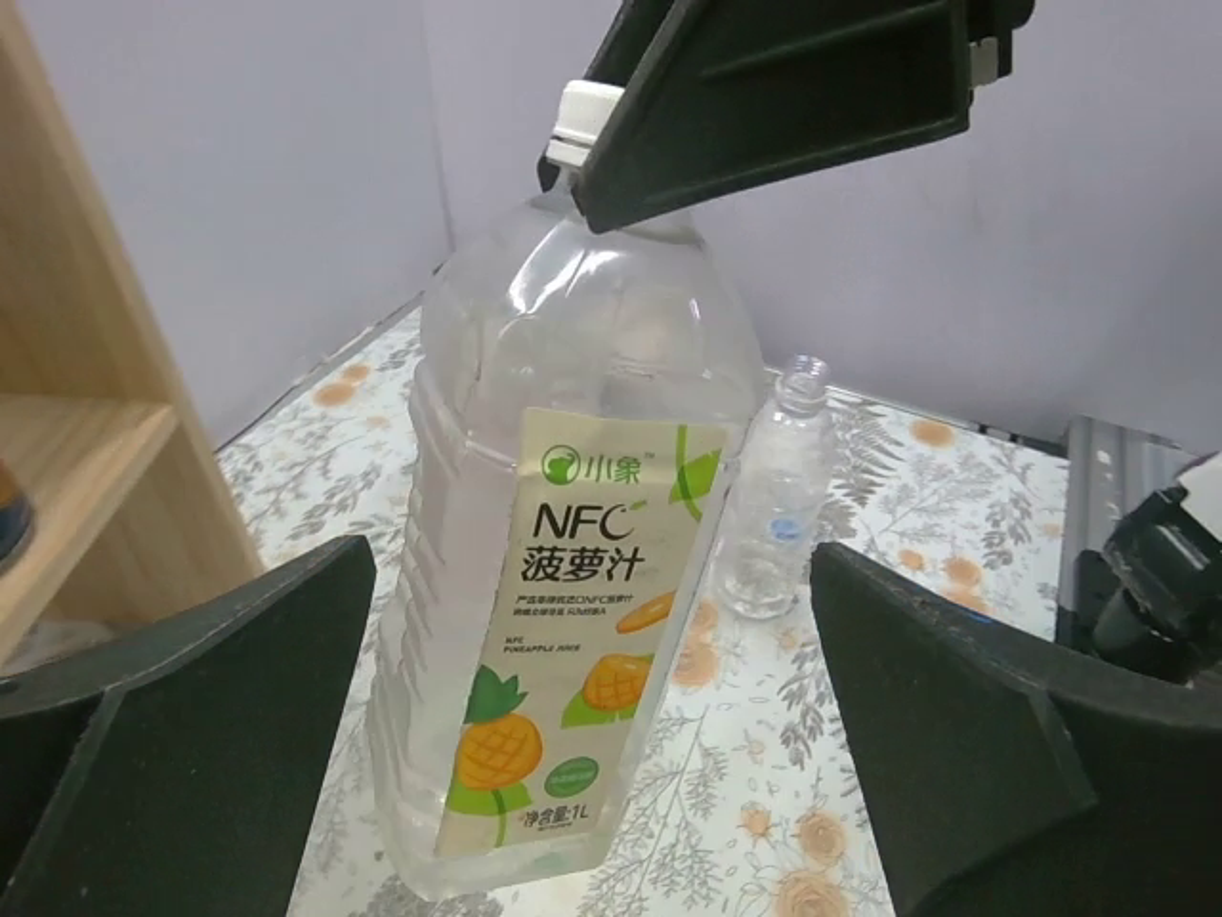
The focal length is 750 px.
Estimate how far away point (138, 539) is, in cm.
48.5
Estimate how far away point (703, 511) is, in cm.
18.4
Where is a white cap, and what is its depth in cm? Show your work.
Location: (587, 104)
Edge pixels: (557, 162), (597, 82)
Size in pixels = √((597 − 557)² + (162 − 82)²) = 89 px
Physical size ≈ 2.1 cm
Distance = focal length × physical size ÷ size in pixels = 750 × 2.1 ÷ 89 = 17.7 cm
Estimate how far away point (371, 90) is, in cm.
77.1
